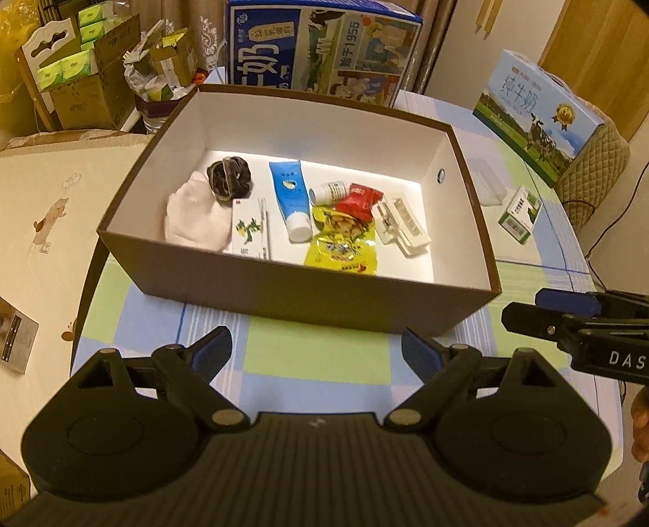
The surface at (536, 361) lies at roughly 7.3 cm from the camera.
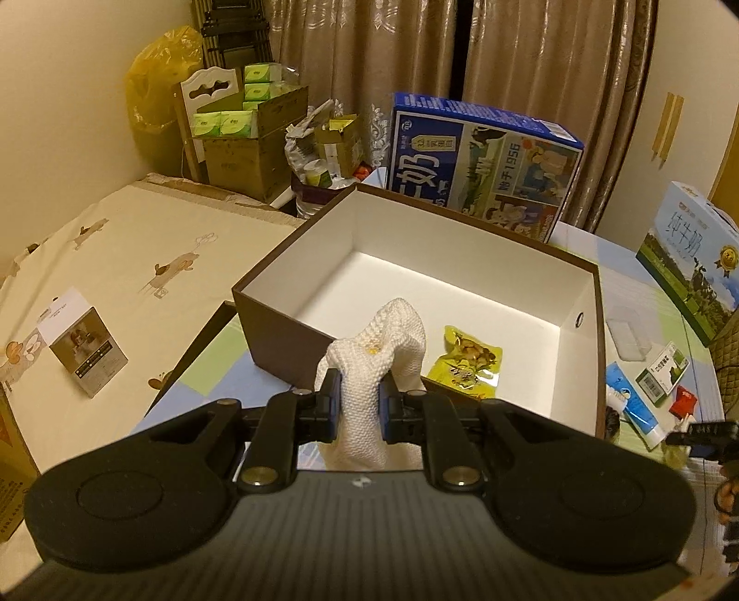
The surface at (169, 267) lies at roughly 89.4 cm from the camera.
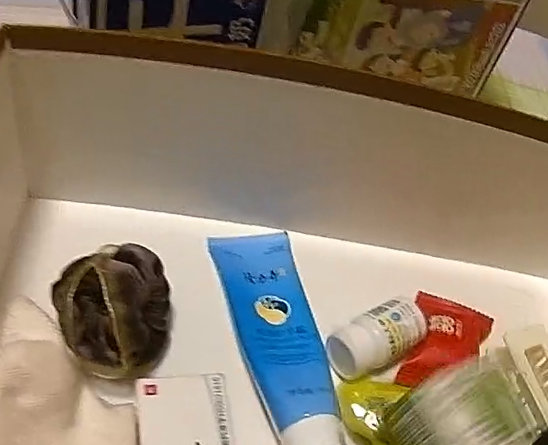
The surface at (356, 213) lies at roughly 33.4 cm from the camera.
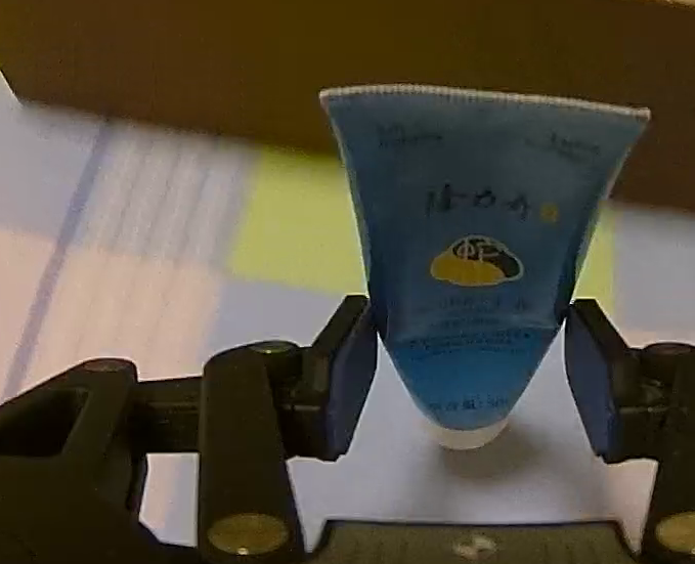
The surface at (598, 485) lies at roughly 24.8 cm from the camera.
